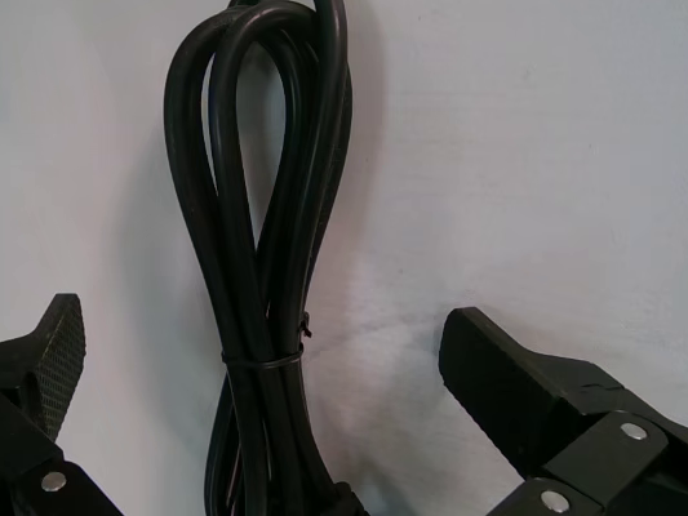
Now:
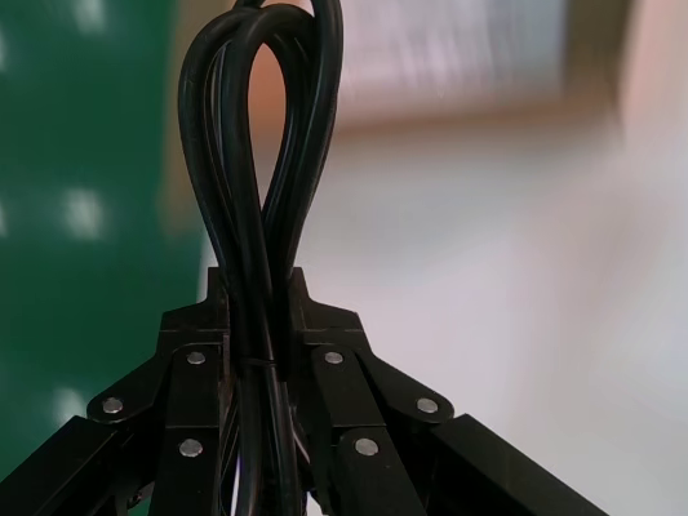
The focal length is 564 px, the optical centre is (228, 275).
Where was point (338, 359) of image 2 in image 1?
on the gripper
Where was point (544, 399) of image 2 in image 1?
[98, 141]
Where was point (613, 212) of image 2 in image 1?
out of view
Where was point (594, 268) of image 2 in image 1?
out of view
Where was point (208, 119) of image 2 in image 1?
moved
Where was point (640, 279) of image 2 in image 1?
out of view
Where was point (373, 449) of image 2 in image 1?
on the gripper
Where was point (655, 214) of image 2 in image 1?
out of view
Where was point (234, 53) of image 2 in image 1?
moved
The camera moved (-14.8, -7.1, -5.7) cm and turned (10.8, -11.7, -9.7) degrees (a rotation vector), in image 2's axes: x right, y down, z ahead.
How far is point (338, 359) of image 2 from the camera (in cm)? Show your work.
Match in image 1: it moves with the camera, so can't triangulate
Depth by eye: about 11.9 cm
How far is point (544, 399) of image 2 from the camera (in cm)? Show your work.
Match in image 1: (98, 141)
Lens distortion: small
Without the rotation = (98, 141) rotated by (-10.8, 11.7, 9.7) degrees = (231, 242)
Parallax in x = 231 - 544 = -313 px
Pixels from centre = 231 - 228 = 3 px
Depth = (focal length * move right - pixels from centre * move ahead) / parallax = (564 * (-14.8) - 3 * (-5.7)) / (-313) = (-8347.2 - (-17.1)) / (-313) = -8330.1 / (-313) = 26.6 cm
